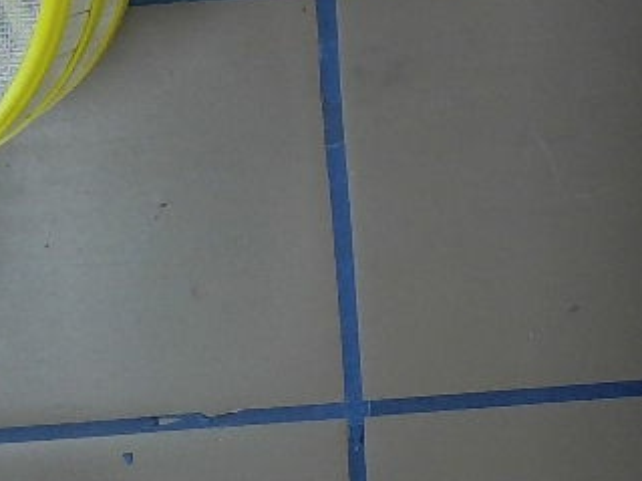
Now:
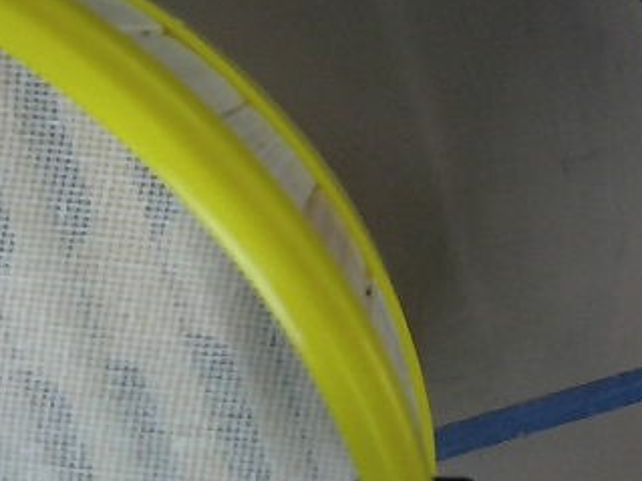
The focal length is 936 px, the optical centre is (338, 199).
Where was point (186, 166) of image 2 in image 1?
out of view
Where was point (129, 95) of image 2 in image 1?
out of view
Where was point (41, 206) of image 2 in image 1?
out of view
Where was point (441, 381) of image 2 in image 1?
out of view
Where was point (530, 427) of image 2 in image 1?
out of view
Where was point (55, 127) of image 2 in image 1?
out of view
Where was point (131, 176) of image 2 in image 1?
out of view
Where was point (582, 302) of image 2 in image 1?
out of view
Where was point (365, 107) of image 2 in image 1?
out of view
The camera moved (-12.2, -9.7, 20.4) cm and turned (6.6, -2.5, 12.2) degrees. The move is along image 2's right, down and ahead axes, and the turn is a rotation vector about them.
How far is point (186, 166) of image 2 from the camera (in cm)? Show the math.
Match in image 1: out of view, so can't triangulate
Estimated depth ≈ 10.9 cm
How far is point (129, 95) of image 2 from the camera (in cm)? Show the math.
Match in image 1: out of view, so can't triangulate
Estimated depth ≈ 10.7 cm
